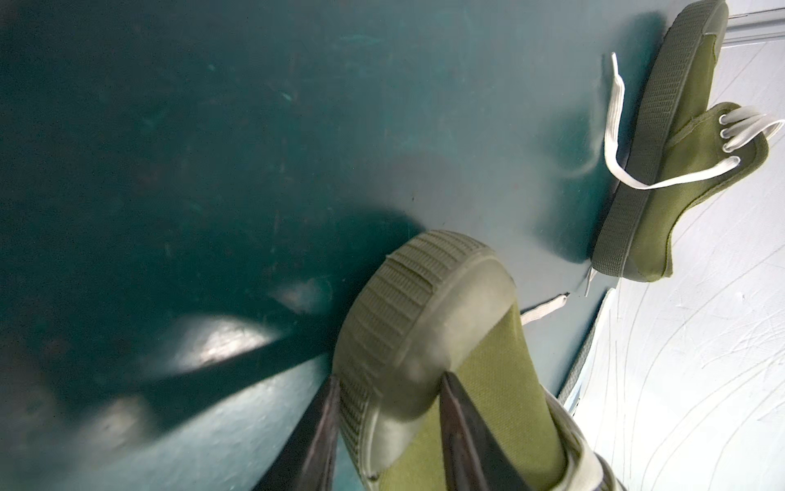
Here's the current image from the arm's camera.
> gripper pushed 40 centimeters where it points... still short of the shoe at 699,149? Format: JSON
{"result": false}
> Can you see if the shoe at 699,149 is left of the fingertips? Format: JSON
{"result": false}
